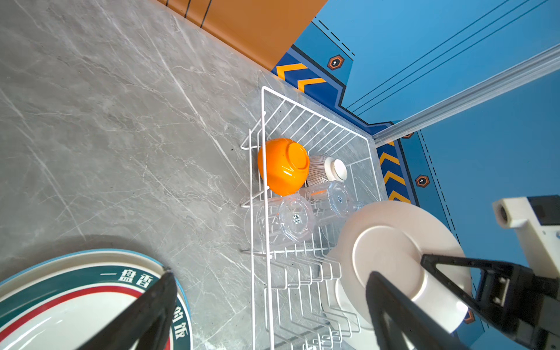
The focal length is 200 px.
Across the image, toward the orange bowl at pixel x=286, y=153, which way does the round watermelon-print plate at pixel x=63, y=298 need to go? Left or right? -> right
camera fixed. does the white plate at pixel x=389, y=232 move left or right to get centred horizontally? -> left
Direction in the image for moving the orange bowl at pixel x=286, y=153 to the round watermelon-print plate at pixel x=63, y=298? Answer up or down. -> down
